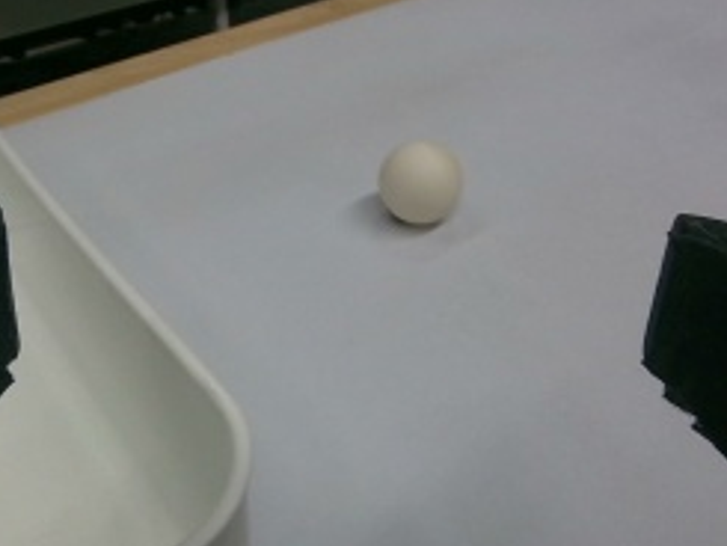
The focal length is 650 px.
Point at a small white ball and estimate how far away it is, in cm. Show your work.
Location: (419, 173)
Opposite edges: (378, 183), (461, 183)
Size in pixels = 461 - 378 = 83 px
True size ≈ 3.8 cm
Distance = focal length × true size / size in pixels = 650 × 3.8 / 83 = 29.8 cm
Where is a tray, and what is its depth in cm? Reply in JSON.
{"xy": [102, 482], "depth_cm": 21.1}
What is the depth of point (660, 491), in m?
0.199
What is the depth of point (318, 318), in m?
0.269
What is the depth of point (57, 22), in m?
1.903
